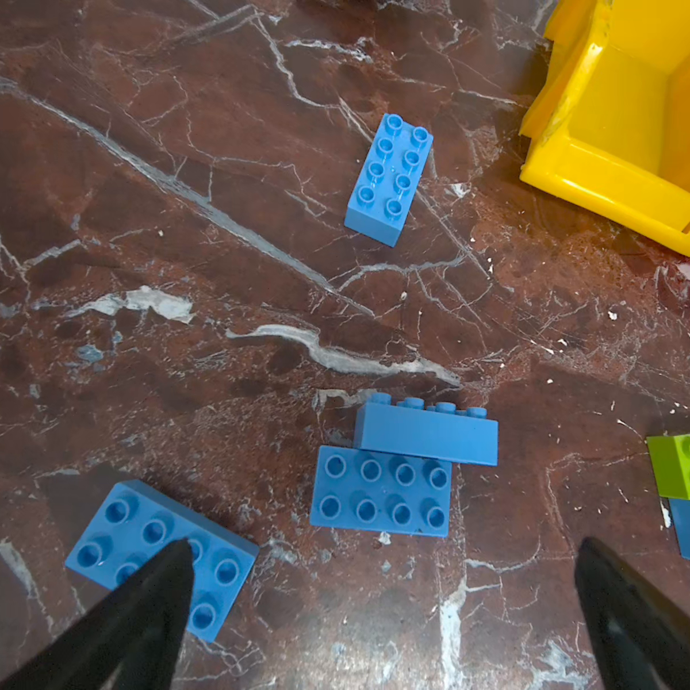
Prompt: If a horizontal line swept up the image from its bottom edge, which would it touch first, the blue lego located at x=379, y=492 or the blue brick located at x=382, y=195?
Response: the blue lego

Prompt: Sweeping your gaze up the frame from its lower edge, which would you notice first, the blue lego located at x=379, y=492 or the blue brick located at x=382, y=195?
Response: the blue lego

Prompt: To centre the adjoining yellow bin located at x=658, y=123 in the shot, which way should the camera pan, right or left?
Response: right

Prompt: After a left-right mirror of this image, would the adjoining yellow bin located at x=658, y=123 sit in the right or left half?
Response: left

